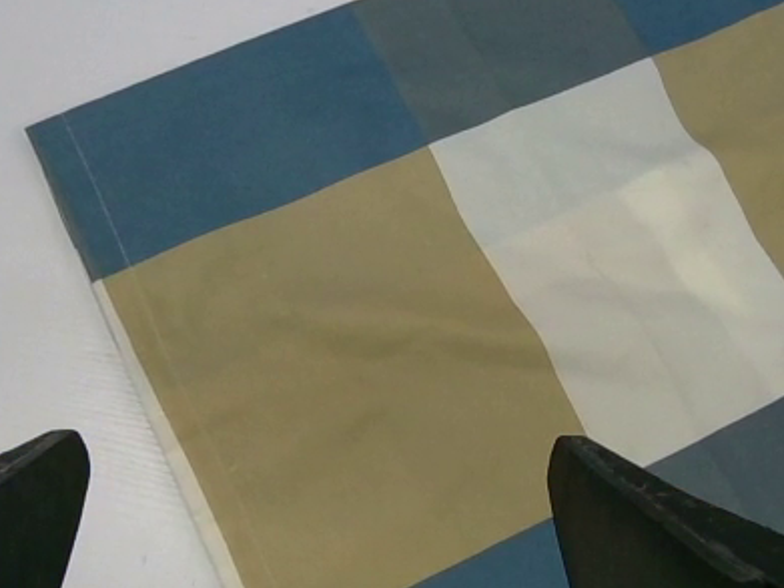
my fingertips and the placemat at (516, 308): how far apart?
a) 25.6 cm b) 11.9 cm
Answer: a
